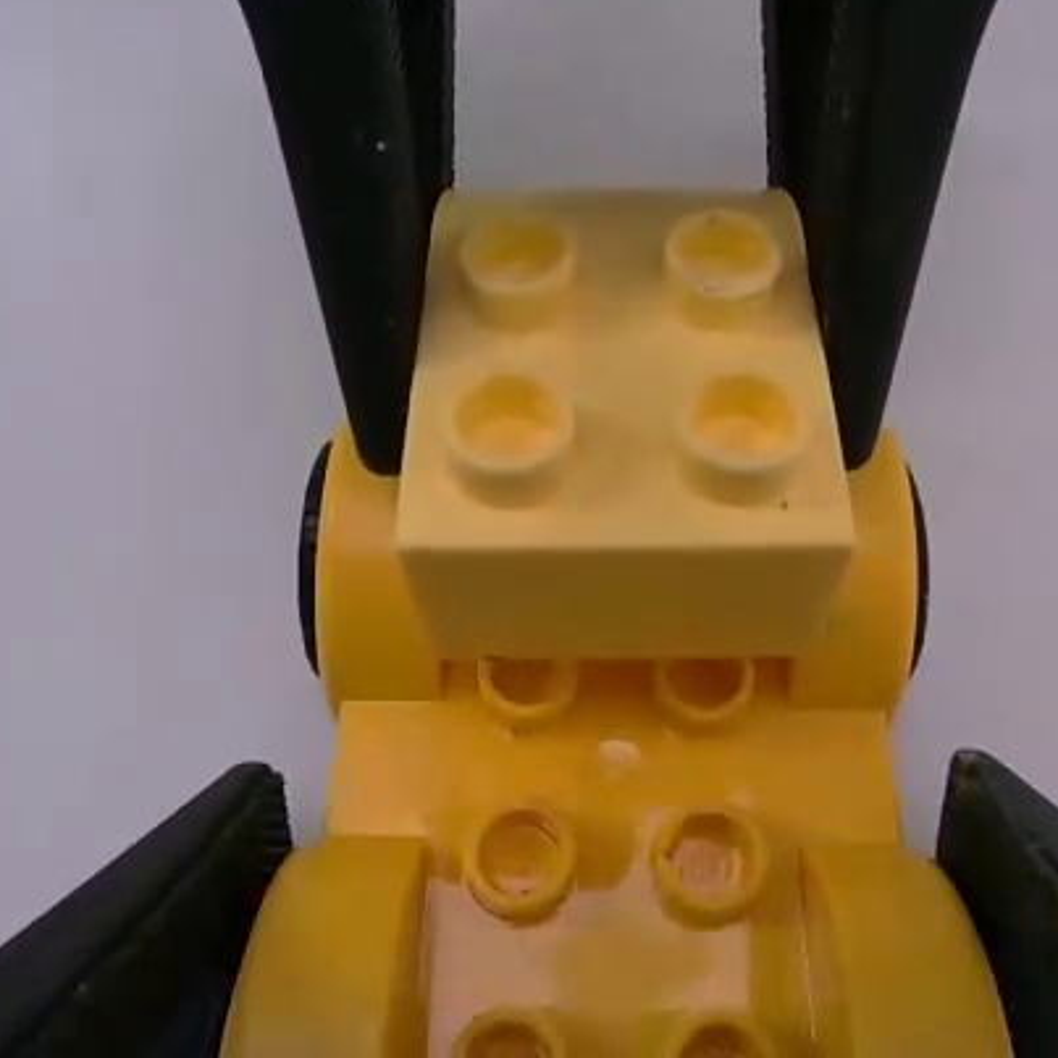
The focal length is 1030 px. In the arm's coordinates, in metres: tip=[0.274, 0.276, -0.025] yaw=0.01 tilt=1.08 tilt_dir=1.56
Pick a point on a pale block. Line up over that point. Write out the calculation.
Pale block: pixel (626, 389)
Where the gripper would land: (609, 817)
Gap right in the image ≈ 0.000 m
Gap up in the image ≈ 0.020 m
Image right, in the arm's axes = (cos(yaw), sin(yaw)) = (cos(0.01), sin(0.01)) = (1.000, 0.010)
Image up, in the arm's axes = (-sin(yaw), cos(yaw)) = (-0.010, 1.000)
Move = gap right · image right + gap up · image up = 0.000 · (1.000, 0.010) + 0.020 · (-0.010, 1.000) = (0.000, 0.020) m
Target = tip + move = (0.274, 0.276) + (0.000, 0.020) = (0.274, 0.296) m
Distance to move = √(0.000² + 0.020²) = 0.02000 m
Lined up to begin with (within 0.02 m)? 0.02000 ≥ 0.02, so no
